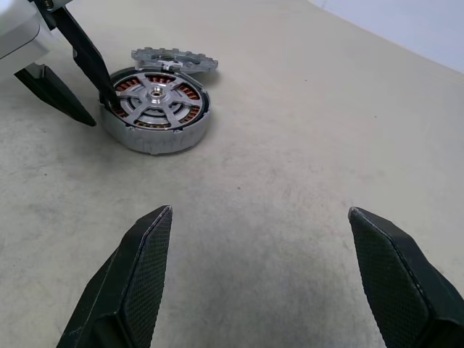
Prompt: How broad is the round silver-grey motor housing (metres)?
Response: 0.084

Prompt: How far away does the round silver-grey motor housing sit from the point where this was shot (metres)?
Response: 0.226

